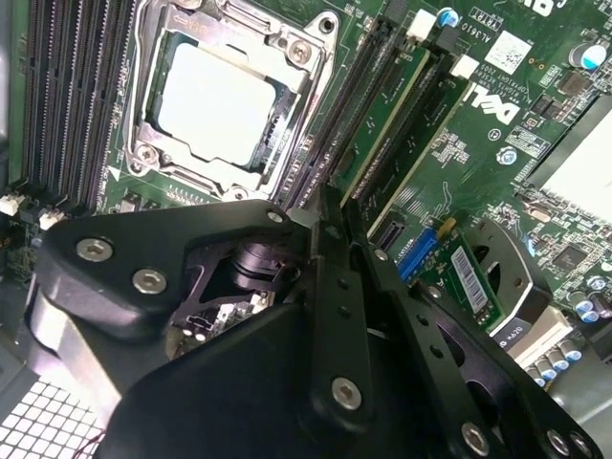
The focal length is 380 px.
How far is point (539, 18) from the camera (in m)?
0.14
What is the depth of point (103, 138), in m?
0.18
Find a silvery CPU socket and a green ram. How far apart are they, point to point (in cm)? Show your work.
Silvery CPU socket: pixel (225, 95), depth ≈ 15.5 cm
Green ram: pixel (392, 104), depth ≈ 14.7 cm
Offset in the image plane ≈ 6.7 cm
Depth offset = 15.5 − 14.7 = 0.8 cm
Straight-line distance = √(offset in the image plane² + depth offset²) = √(6.7² + 0.8²) = 6.7 cm
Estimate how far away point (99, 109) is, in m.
0.17
